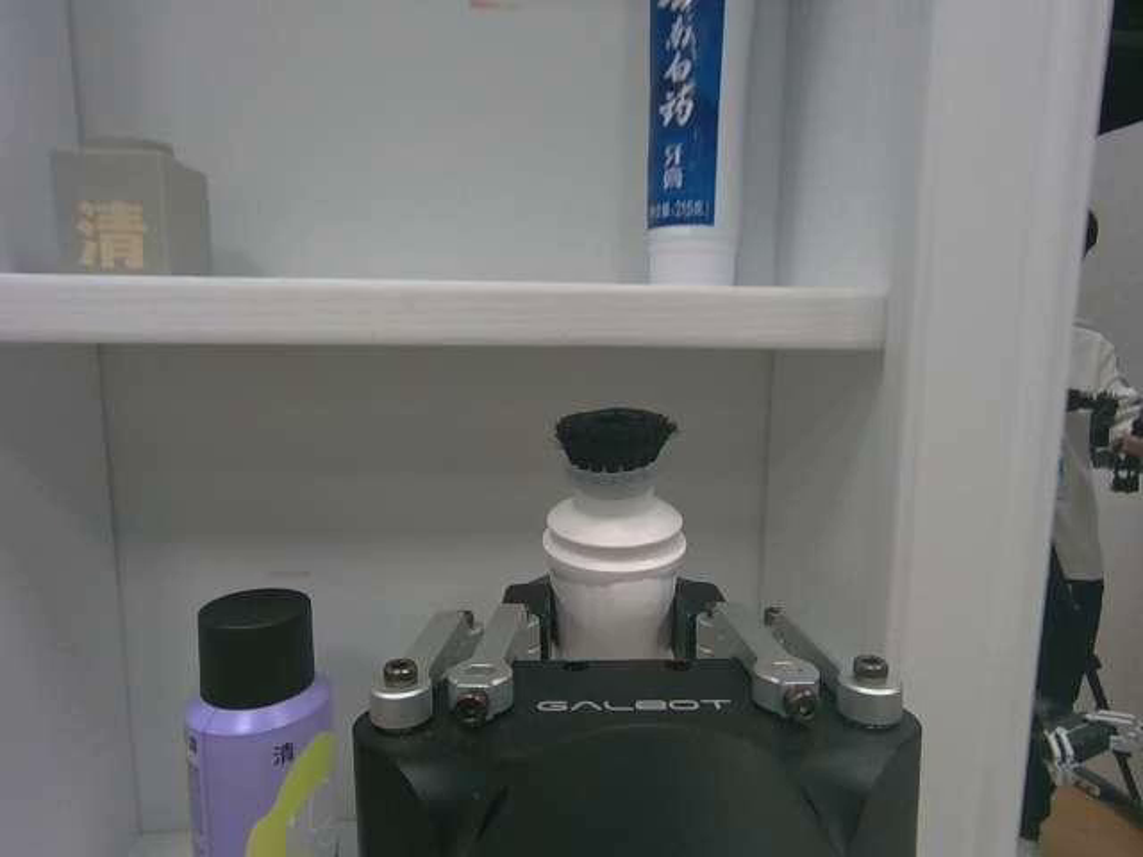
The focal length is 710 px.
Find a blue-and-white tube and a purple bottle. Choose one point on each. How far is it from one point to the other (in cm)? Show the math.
Blue-and-white tube: pixel (700, 36), depth ≈ 24.0 cm
Purple bottle: pixel (259, 727), depth ≈ 21.2 cm
Difference across the image ≈ 26.4 cm
Depth difference = 24.0 - 21.2 = 2.8 cm
Straight-line distance = sqrt(difference across the image^2 + depth difference^2) = sqrt(26.4^2 + 2.8^2) = 26.5 cm
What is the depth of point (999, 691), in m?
0.20
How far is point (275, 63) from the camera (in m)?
0.26
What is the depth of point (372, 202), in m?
0.27
